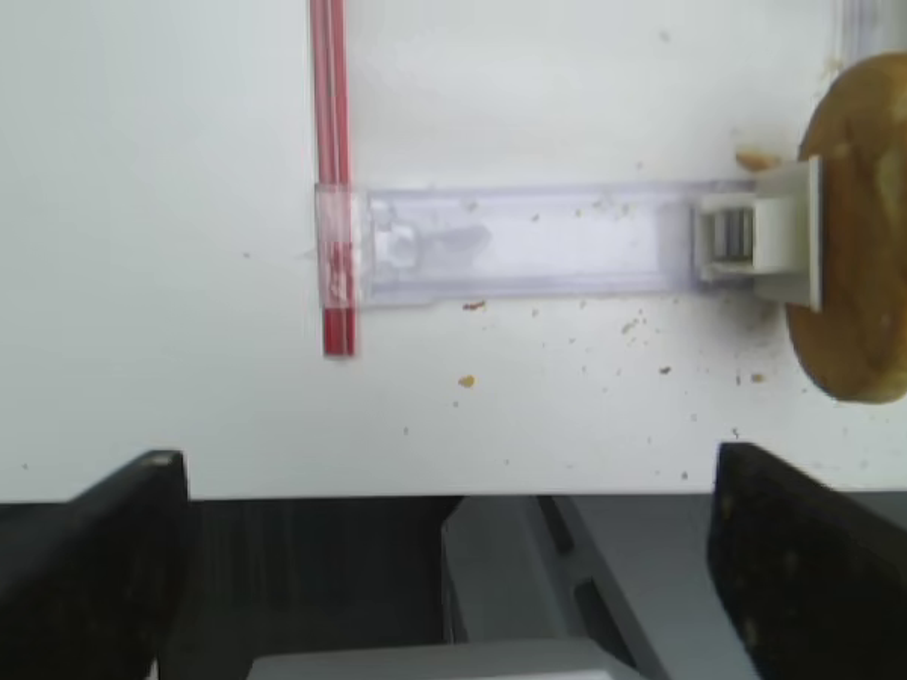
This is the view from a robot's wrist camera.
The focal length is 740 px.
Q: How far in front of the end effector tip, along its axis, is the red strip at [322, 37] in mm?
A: Around 148 mm.
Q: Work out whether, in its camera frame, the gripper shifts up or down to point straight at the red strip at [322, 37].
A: Up.
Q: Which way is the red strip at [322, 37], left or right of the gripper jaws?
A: Left.
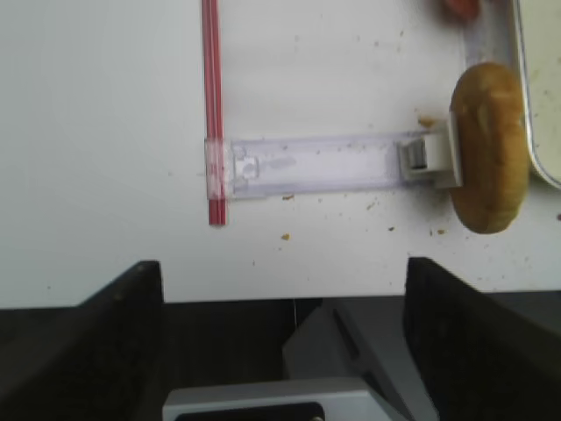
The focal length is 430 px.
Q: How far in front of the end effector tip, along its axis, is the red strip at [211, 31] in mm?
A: Around 194 mm.
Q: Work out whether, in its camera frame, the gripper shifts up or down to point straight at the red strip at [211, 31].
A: Up.
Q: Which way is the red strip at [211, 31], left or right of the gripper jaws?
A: Left.
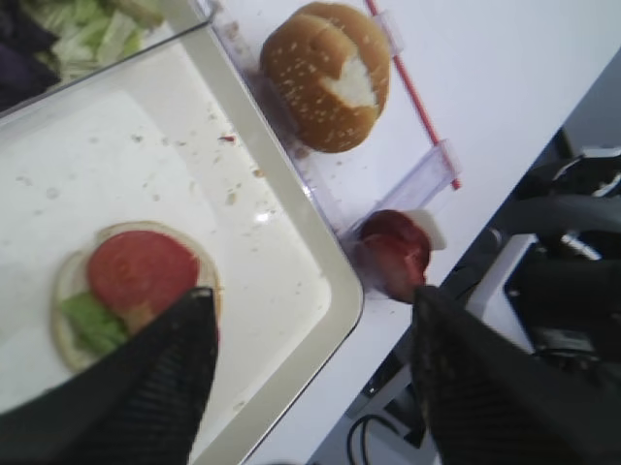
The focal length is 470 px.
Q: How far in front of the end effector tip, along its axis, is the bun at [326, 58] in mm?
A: Around 186 mm.
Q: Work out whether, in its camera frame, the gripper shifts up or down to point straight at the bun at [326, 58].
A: Up.
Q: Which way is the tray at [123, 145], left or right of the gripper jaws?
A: Left.
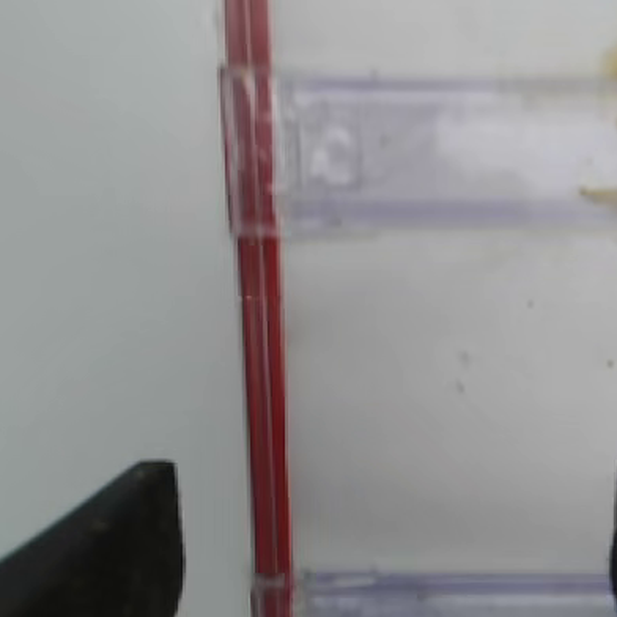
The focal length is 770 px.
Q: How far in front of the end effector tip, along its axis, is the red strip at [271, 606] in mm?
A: Around 87 mm.
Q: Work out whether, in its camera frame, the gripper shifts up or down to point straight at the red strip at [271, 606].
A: Down.
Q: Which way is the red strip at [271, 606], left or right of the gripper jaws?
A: Left.
